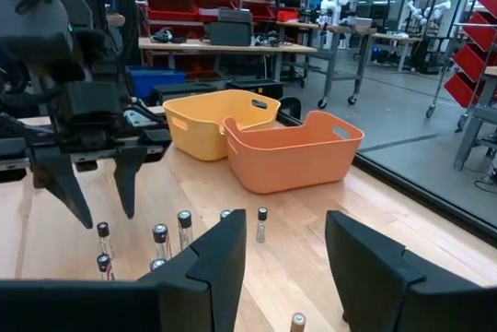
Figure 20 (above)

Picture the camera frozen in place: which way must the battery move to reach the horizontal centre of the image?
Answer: Right.
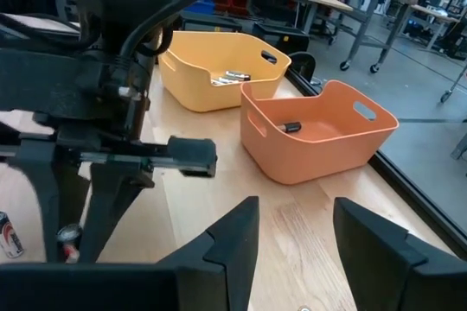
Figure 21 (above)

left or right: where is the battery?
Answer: Left.
